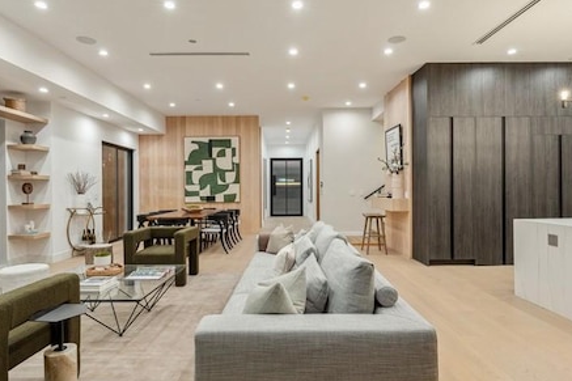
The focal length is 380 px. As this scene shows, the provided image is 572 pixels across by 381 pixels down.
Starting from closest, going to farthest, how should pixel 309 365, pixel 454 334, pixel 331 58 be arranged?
pixel 309 365
pixel 454 334
pixel 331 58

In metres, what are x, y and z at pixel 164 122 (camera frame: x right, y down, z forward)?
(-3.32, -1.86, 10.46)

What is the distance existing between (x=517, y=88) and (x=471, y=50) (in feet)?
4.05

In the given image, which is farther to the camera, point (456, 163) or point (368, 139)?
point (368, 139)

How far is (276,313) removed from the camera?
198cm

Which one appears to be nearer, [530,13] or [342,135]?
[530,13]

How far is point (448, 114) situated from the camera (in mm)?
6213

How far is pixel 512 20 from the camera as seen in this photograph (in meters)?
4.61

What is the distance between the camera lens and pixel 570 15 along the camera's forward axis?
447 cm

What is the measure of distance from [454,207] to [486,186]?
598mm

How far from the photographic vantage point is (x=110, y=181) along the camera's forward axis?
9.18 meters

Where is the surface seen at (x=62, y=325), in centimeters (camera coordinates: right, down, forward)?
(-122, 74, 209)

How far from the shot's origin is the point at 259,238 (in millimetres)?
4917

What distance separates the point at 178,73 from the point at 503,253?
20.2ft

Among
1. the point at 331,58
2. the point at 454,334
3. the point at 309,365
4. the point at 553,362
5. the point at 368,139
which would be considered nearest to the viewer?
the point at 309,365

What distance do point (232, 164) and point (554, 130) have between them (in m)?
7.21

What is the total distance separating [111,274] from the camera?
149 inches

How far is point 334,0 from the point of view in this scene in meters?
4.03

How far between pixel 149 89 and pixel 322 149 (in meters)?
4.24

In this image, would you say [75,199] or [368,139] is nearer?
[75,199]

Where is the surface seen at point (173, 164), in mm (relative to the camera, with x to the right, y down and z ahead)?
(-3101, -724, 10559)

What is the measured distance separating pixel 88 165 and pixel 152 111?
7.51 ft

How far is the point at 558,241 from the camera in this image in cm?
376
